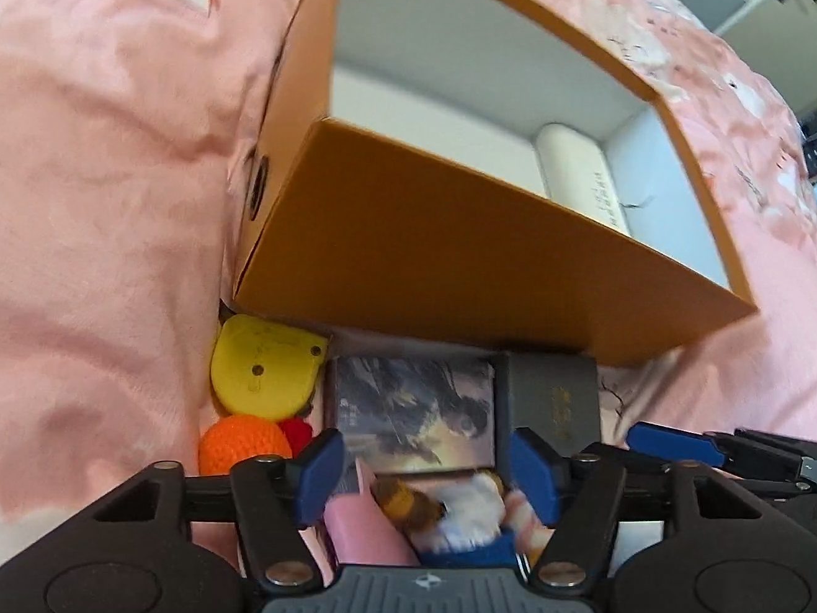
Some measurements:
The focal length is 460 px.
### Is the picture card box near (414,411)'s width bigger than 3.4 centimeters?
Yep

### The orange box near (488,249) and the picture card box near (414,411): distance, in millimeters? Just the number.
95

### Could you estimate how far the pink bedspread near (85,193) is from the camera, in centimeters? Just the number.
13.6

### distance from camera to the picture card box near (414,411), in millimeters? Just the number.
228

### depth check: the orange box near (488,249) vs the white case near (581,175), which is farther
white case

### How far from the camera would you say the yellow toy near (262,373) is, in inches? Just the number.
8.0

